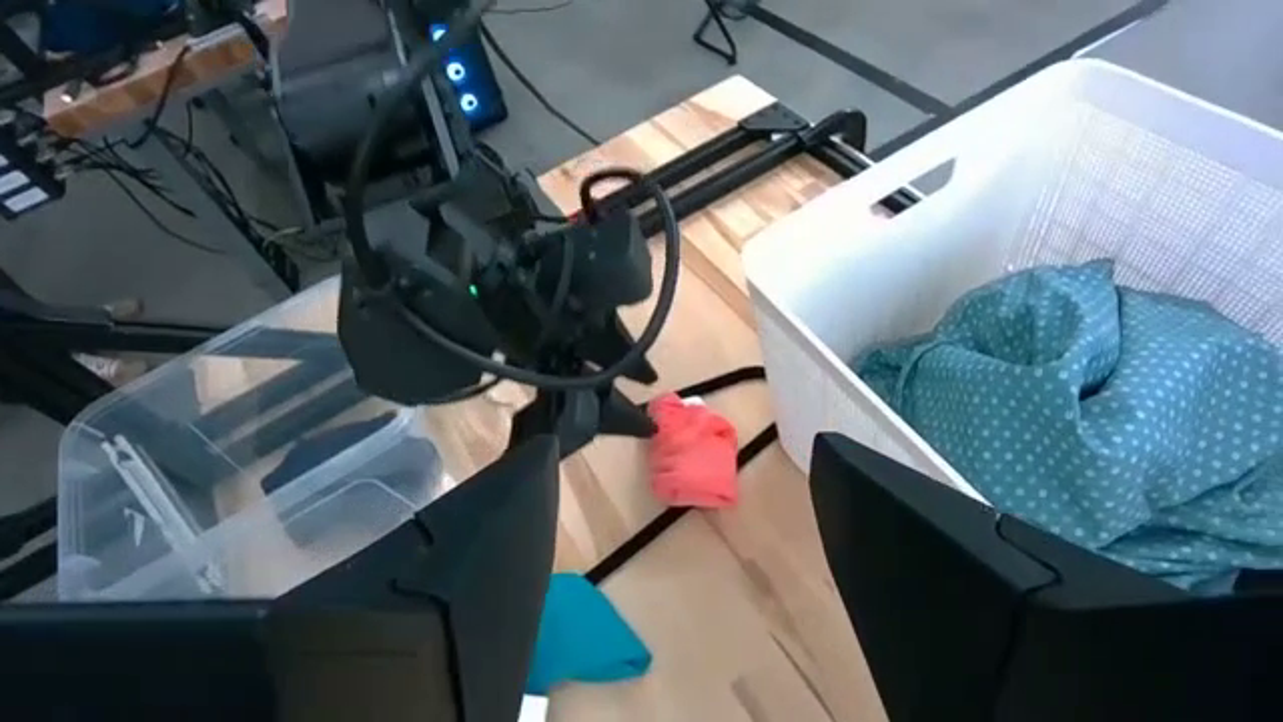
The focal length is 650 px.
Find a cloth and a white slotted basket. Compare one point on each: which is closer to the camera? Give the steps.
Cloth: pixel (692, 442), depth ≈ 52.2 cm
White slotted basket: pixel (1115, 171), depth ≈ 44.8 cm
Comparison: 44.8 < 52.2
Closer: white slotted basket
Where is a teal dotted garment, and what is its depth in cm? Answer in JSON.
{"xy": [1089, 392], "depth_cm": 32.6}
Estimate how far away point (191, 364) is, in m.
0.523
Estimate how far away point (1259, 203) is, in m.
0.386
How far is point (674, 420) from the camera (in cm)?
54.2
